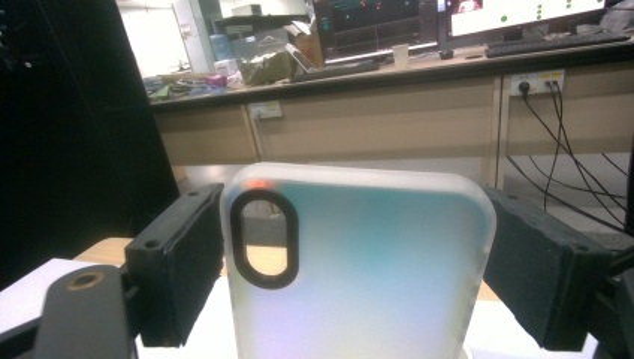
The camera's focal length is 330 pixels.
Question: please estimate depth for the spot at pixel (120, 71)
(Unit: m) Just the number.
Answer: 1.25

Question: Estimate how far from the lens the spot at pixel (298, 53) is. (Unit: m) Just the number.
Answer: 1.75

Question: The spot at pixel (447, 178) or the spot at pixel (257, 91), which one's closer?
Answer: spot at pixel (447, 178)

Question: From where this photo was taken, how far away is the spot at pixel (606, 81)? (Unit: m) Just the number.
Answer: 1.19

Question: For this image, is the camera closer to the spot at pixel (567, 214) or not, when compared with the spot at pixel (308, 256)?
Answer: no

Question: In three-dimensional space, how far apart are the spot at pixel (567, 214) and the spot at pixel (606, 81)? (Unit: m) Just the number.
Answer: 0.63

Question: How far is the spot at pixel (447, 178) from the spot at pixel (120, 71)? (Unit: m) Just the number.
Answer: 1.48

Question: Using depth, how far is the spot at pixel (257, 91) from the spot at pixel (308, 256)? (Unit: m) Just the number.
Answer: 1.55

